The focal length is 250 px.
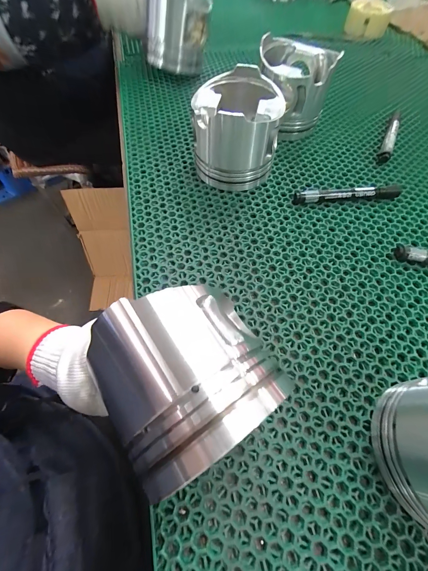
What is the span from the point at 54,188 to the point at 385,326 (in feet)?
4.252

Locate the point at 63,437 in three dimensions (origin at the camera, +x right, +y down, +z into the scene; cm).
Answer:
(-18.2, 18.3, 30.3)

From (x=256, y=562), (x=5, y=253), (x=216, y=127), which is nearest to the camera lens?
(x=256, y=562)

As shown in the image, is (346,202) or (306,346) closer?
(306,346)

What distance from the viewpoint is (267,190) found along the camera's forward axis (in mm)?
349

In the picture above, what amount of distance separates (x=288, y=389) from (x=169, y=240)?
0.690ft

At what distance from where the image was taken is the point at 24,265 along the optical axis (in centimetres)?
122.9

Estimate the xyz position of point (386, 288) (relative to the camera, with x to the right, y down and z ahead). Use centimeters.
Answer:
(19.4, 0.4, 28.3)

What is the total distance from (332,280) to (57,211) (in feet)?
4.026

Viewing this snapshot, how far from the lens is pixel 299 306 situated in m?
0.271

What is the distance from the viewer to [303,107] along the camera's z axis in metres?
0.358

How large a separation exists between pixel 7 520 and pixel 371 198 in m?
0.482

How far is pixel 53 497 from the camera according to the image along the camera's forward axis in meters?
0.247

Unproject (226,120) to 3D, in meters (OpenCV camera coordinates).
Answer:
(0.014, -0.176, 0.269)

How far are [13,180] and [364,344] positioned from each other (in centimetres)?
147.0

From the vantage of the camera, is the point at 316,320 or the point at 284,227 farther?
the point at 284,227

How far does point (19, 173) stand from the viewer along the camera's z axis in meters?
0.807

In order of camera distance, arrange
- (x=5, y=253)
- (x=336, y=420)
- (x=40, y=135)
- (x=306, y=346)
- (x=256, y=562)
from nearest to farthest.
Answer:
(x=256, y=562) → (x=336, y=420) → (x=306, y=346) → (x=40, y=135) → (x=5, y=253)

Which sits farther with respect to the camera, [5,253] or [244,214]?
[5,253]

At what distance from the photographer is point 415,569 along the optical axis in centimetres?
17.9

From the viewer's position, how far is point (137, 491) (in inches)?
13.21

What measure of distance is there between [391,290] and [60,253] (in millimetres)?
1322

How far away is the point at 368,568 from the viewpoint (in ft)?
0.590
